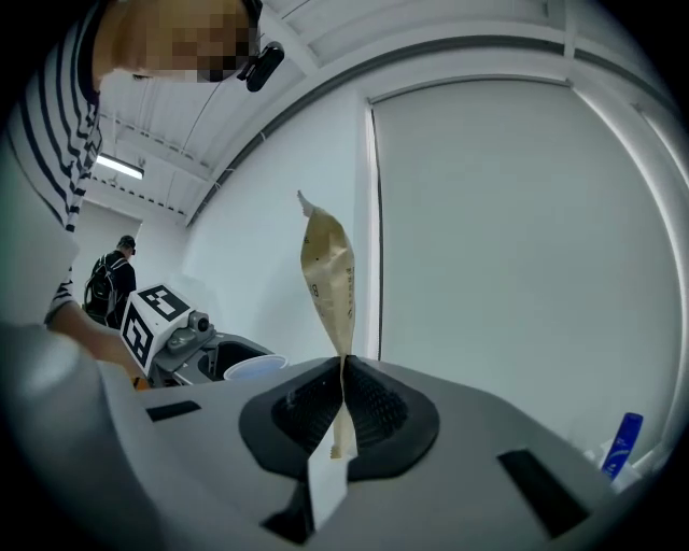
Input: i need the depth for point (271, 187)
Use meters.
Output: 0.749
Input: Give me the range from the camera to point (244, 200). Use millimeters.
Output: 927
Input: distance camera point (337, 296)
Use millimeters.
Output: 95
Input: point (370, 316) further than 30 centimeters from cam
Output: yep
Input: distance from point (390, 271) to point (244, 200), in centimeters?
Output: 103.9
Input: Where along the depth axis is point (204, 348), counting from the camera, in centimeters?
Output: 16.1
